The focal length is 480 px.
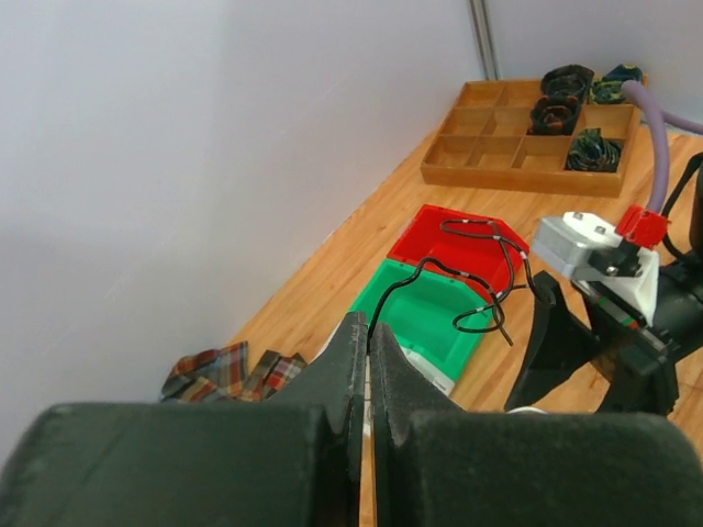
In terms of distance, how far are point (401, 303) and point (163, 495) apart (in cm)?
75.1

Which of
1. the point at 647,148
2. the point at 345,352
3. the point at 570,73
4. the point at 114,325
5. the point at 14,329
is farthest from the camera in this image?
the point at 570,73

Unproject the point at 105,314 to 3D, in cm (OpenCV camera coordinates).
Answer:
(-36.1, 7.5, 70.8)

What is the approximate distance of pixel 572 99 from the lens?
81.7 cm

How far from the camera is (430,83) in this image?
0.969 meters

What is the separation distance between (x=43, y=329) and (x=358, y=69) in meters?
0.639

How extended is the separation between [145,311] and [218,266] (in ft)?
0.431

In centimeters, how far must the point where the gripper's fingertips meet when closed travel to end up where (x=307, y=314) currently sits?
70.2

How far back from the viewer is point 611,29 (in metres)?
0.810

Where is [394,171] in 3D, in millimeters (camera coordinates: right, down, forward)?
(91, -191, 991)

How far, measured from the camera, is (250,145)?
0.760 metres

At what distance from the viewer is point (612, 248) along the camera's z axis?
25.3 cm

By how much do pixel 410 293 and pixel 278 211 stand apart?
0.898 ft

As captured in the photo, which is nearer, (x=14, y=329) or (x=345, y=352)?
(x=345, y=352)

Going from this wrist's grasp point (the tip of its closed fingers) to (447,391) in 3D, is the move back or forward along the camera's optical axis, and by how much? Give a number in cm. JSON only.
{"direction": "forward", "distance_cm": 47.4}

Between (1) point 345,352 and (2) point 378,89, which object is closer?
(1) point 345,352

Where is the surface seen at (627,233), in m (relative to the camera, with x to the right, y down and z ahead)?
(0.147, -0.016, 0.246)

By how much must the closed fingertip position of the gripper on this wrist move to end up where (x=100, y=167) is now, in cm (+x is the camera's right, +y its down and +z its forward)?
(-33.3, -14.5, 48.1)

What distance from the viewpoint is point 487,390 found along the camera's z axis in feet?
2.079

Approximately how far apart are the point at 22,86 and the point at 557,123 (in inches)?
30.41

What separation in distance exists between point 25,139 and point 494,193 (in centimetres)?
69.7

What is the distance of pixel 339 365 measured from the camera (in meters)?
0.101

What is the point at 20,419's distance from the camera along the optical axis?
690 millimetres

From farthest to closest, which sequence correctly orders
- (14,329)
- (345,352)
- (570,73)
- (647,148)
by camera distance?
(570,73) > (647,148) > (14,329) > (345,352)

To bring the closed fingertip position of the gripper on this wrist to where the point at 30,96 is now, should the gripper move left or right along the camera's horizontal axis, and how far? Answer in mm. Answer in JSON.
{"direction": "left", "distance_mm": 373}

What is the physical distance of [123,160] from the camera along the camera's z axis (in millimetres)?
646

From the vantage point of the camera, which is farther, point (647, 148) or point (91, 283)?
point (647, 148)
